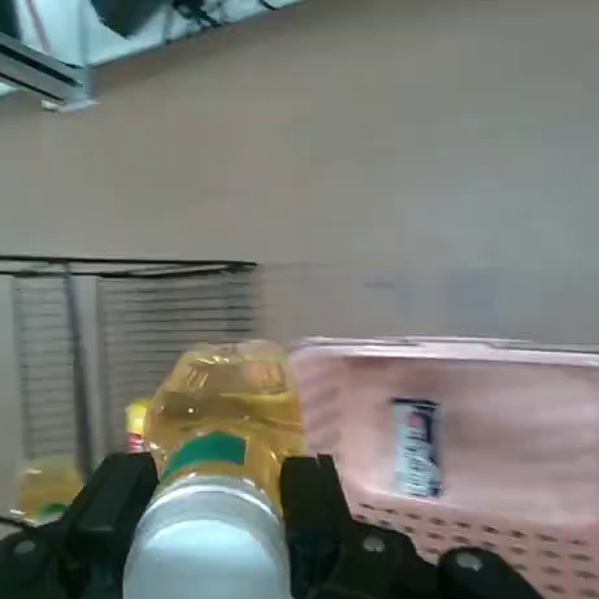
- Estimate the white packet's real width, not how big it looks in the image.
Options: 39 mm | 27 mm | 19 mm | 55 mm
- 39 mm
- Figure out the length of the white packet.
Options: 58 mm | 24 mm | 89 mm | 37 mm
- 89 mm
- I'd like the distance from the camera to the white packet.
Options: 216 mm | 469 mm | 100 mm
- 469 mm
